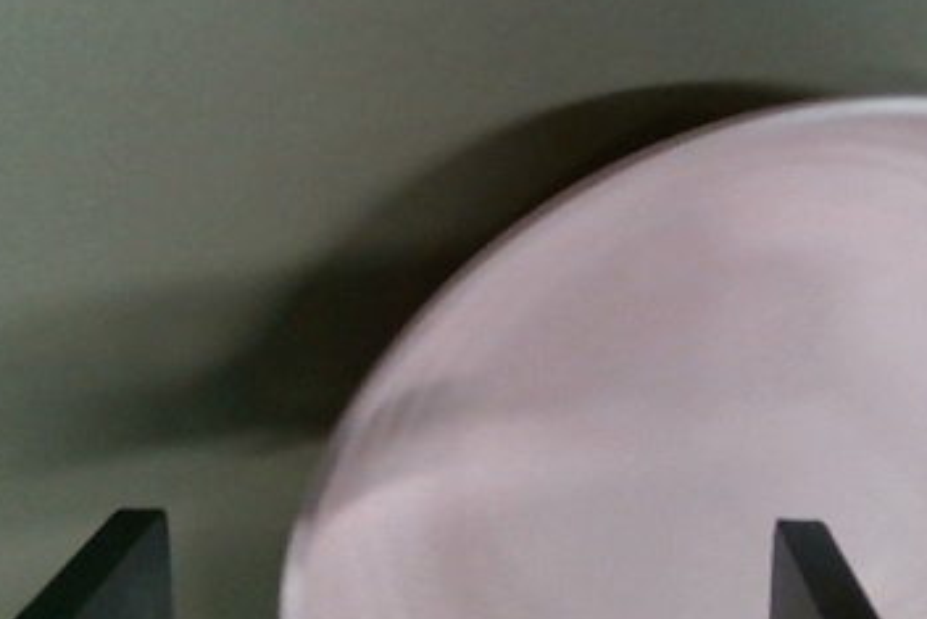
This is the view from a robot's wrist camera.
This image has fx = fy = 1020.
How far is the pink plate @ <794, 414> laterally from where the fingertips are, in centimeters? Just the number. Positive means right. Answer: +6.6
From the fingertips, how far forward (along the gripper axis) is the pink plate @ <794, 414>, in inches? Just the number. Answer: 2.3
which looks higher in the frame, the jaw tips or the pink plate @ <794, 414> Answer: the pink plate @ <794, 414>
